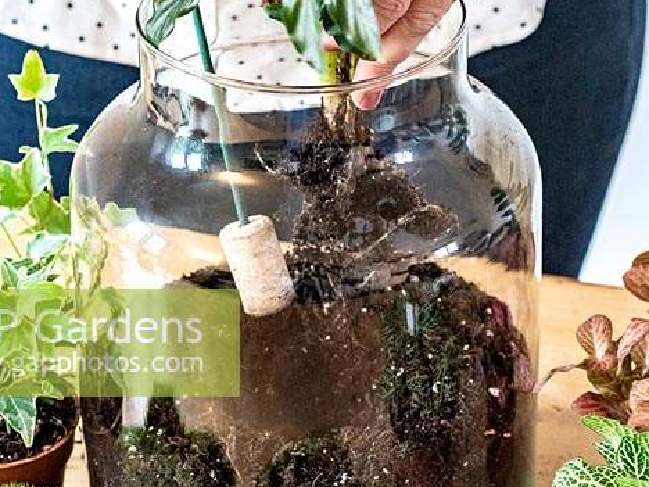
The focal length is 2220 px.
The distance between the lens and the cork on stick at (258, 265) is 39.6 in.
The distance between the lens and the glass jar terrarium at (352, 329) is 39.9 in.
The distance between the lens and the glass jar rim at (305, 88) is 38.0 in.
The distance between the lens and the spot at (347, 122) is 39.9 in.
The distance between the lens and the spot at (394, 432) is 39.9 in.
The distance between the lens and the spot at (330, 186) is 39.8 in.
